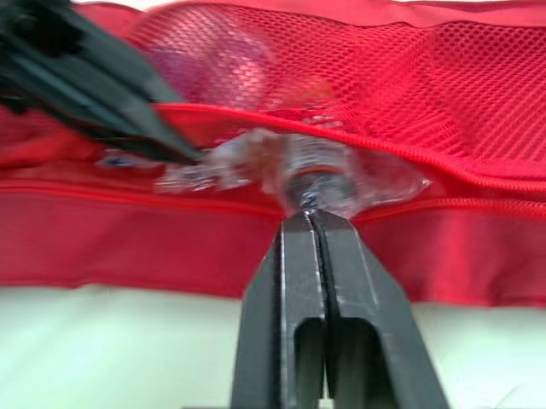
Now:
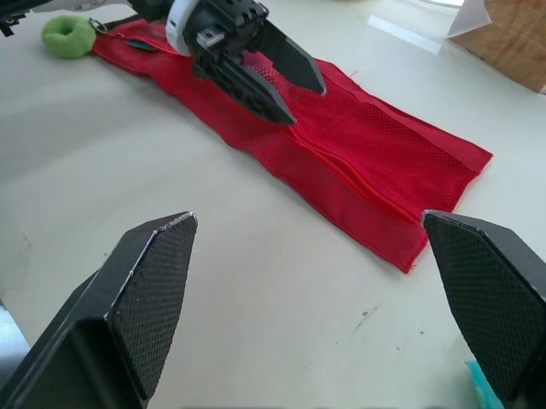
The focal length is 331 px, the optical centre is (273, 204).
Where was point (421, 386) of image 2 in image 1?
out of view
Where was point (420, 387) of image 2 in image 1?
out of view
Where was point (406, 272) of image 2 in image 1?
out of view
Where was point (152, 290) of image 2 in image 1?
on the gripper
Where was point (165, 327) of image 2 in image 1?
on the gripper
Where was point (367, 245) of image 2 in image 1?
out of view
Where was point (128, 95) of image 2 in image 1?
out of view
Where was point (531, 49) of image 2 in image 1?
out of view
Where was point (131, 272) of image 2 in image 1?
on the gripper
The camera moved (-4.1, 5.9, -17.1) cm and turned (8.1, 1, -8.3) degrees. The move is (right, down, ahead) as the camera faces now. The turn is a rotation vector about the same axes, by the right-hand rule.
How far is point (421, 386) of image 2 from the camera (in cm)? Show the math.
Match in image 1: out of view, so can't triangulate
Estimated depth: about 19.3 cm
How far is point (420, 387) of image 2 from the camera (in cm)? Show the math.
Match in image 1: out of view, so can't triangulate
Estimated depth: about 19.2 cm
